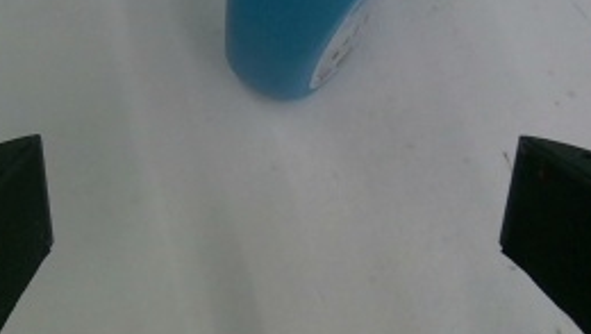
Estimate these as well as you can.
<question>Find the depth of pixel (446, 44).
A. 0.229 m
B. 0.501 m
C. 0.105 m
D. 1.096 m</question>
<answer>A</answer>
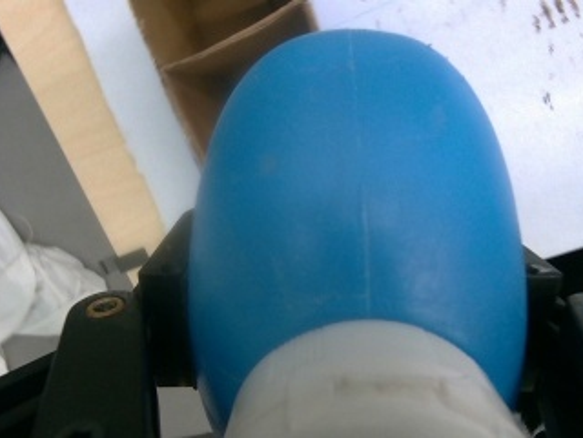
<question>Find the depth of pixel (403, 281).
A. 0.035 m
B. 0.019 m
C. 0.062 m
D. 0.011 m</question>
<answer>C</answer>
